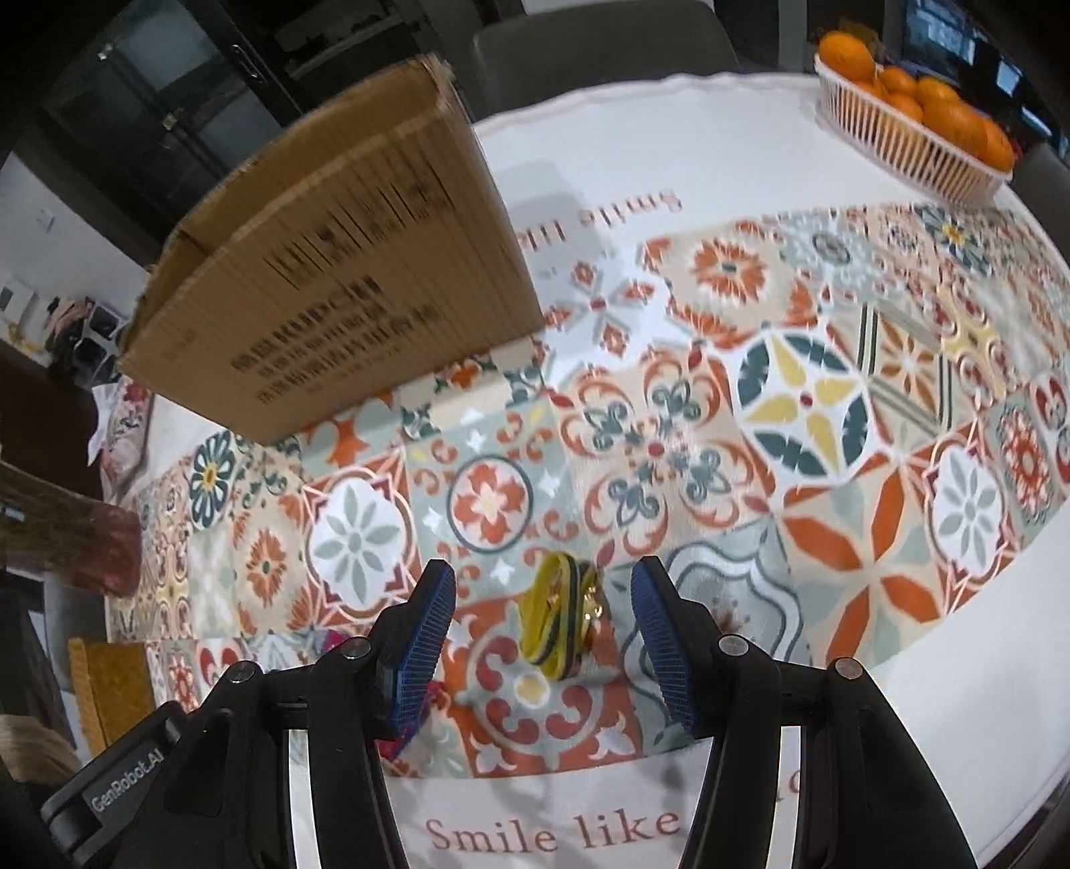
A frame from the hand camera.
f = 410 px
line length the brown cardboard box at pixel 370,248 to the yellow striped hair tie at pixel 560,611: 17.5 centimeters
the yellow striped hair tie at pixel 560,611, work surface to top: 2.8 centimeters
